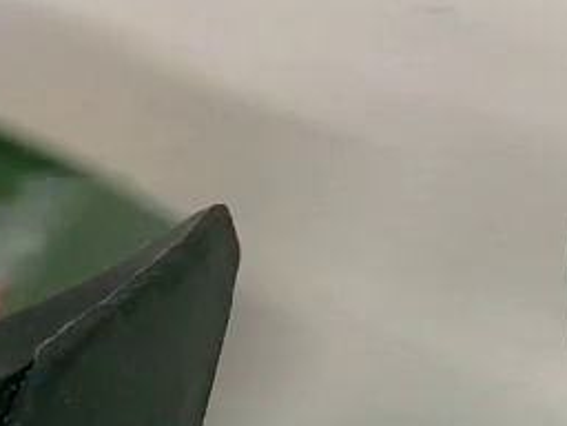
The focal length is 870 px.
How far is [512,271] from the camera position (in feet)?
1.286

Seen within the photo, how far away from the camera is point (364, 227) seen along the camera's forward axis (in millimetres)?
426

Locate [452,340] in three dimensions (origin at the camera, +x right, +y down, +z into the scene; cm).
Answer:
(7.8, 5.8, 39.4)

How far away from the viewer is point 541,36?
1.372 feet

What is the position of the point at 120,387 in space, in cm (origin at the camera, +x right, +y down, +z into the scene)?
(-1.8, 1.9, 10.4)

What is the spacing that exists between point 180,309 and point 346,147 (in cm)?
32.3

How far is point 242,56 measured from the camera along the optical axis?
1.578 ft

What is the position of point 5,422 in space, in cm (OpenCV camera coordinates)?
(-2.3, 1.7, 7.9)

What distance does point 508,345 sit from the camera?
1.261 feet

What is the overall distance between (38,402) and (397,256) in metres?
0.339

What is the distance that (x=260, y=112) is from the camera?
46.7 cm

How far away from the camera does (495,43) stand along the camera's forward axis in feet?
1.400

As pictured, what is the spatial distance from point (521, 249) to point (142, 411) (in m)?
0.309

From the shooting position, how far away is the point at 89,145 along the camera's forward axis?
1.645ft

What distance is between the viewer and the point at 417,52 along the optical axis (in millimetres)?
442

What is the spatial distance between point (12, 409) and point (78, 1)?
1.598ft

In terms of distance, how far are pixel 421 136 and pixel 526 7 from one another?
0.086 metres
